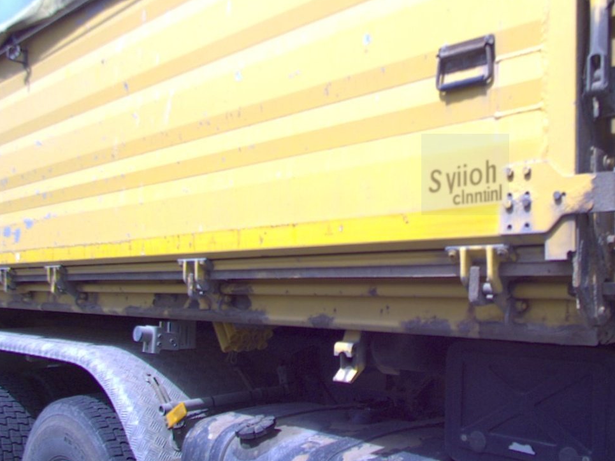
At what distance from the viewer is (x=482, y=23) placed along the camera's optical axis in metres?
1.11

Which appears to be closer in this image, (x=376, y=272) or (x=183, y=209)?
(x=376, y=272)

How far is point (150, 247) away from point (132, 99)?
2.64 feet

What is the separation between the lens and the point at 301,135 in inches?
76.6

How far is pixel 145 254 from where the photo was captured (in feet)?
8.25

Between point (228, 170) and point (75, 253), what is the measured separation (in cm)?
104

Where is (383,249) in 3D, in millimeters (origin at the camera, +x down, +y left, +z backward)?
(41, -176, -1453)

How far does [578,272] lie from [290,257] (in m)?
0.68

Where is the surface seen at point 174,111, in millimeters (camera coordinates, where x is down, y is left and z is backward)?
(-284, 324, -1658)

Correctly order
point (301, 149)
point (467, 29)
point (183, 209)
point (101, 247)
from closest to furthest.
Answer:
point (467, 29) → point (301, 149) → point (183, 209) → point (101, 247)

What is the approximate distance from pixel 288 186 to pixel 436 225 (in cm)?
48

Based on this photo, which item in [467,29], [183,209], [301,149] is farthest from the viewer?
[183,209]

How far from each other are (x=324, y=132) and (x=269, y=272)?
52 centimetres

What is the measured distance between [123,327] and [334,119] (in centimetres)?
169

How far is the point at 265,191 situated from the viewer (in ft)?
6.49

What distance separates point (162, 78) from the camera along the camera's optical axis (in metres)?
1.69

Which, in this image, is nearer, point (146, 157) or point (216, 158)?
point (146, 157)

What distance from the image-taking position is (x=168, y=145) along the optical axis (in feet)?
5.54

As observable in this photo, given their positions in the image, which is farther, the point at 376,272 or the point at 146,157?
the point at 146,157

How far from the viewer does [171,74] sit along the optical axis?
65.5 inches

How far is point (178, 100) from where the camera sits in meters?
1.68

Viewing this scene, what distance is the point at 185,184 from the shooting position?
213 cm

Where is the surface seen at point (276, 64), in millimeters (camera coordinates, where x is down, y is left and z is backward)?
(-375, 67, -1541)
